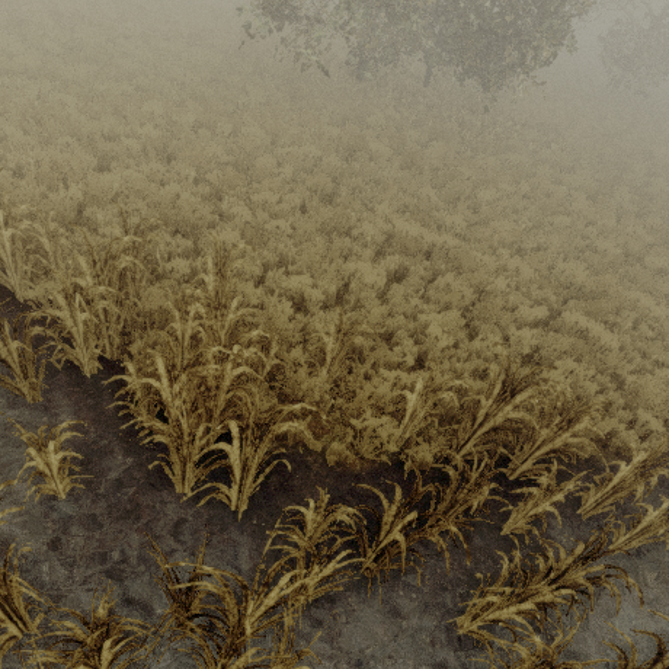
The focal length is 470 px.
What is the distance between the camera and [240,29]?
24.9 meters

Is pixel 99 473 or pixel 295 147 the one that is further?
pixel 295 147

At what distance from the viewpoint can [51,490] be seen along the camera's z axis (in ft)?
14.7

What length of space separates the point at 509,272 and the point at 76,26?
17.1 m

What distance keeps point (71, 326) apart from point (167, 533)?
2705 mm

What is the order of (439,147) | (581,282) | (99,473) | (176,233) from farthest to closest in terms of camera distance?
(439,147)
(581,282)
(176,233)
(99,473)

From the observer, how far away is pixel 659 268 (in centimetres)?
1267

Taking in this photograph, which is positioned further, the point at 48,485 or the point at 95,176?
the point at 95,176

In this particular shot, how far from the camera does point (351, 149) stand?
14.4 m

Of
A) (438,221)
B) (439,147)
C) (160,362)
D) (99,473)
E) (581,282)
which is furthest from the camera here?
(439,147)

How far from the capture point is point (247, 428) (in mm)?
4048

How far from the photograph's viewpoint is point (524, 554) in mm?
5595

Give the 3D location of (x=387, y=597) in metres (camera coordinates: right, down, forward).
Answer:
(0.56, 2.82, 4.76)

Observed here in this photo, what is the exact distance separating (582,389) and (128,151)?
34.6 ft

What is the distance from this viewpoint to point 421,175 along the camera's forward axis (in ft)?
46.0

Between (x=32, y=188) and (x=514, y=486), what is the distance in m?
9.17

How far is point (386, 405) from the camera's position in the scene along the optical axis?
669cm

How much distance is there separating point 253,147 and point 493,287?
285 inches

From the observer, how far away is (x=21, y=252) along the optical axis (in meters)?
5.99

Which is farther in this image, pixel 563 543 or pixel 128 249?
pixel 128 249

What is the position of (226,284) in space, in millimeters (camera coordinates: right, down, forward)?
(-1469, -642, 6211)

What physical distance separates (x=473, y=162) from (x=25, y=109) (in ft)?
40.2

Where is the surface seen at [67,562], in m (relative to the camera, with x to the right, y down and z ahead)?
(-2.64, 2.25, 4.20)
